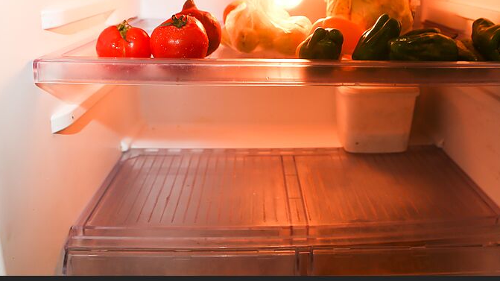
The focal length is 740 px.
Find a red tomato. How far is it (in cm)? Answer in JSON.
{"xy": [179, 38], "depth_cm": 77.9}
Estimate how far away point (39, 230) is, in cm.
78.3
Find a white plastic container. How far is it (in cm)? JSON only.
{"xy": [375, 118], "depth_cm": 105.6}
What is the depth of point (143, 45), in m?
0.80
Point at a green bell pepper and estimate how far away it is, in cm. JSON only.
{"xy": [423, 48], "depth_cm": 79.6}
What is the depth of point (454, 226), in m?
0.87
